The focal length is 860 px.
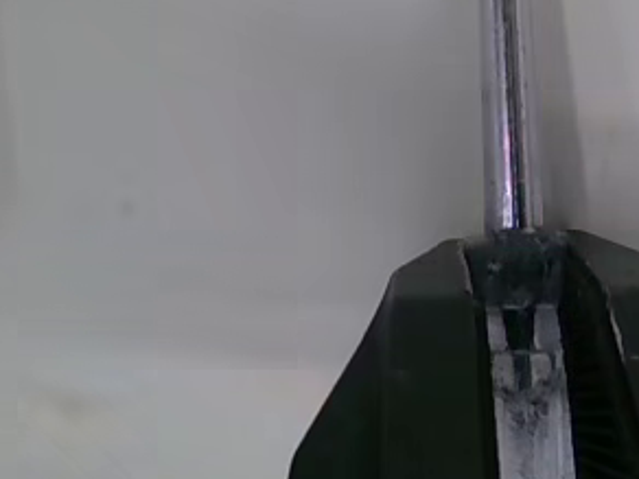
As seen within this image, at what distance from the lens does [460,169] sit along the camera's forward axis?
97 millimetres

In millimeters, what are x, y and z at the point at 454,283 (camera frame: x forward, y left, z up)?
(79, -13, -4)

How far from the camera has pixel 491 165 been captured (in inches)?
3.83

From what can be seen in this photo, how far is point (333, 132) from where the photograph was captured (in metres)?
0.100

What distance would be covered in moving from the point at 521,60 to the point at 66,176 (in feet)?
0.185

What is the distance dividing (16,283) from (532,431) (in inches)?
2.58

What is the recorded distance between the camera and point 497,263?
0.093 meters

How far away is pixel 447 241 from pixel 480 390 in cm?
3.0

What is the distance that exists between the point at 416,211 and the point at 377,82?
0.051ft

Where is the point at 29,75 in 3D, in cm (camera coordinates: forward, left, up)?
(10.8, 3.4, 2.0)

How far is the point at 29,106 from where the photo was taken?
0.356ft

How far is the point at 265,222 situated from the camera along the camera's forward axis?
104mm

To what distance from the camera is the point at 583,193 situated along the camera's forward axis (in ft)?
0.320

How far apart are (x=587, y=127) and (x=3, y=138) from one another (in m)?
0.070

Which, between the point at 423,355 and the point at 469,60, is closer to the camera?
the point at 423,355

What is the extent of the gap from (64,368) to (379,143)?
0.161ft

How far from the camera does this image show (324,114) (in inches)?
3.93

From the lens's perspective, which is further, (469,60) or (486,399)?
(469,60)

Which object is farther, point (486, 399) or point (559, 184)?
point (559, 184)

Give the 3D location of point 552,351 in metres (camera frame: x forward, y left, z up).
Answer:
(0.096, -0.026, -0.013)

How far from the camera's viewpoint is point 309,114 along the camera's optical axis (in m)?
0.100
